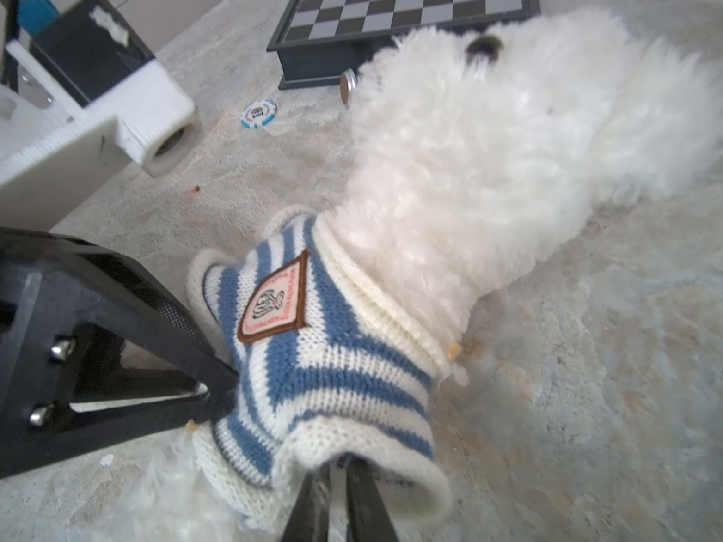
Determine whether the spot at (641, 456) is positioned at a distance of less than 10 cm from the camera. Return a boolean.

False

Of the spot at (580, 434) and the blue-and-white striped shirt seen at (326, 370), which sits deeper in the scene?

The spot at (580, 434).

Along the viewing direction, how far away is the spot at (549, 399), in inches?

6.9 in.

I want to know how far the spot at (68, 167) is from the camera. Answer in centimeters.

10.4 cm.

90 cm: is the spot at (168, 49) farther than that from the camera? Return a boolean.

False

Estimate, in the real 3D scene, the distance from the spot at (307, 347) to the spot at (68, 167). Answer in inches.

4.1 in.

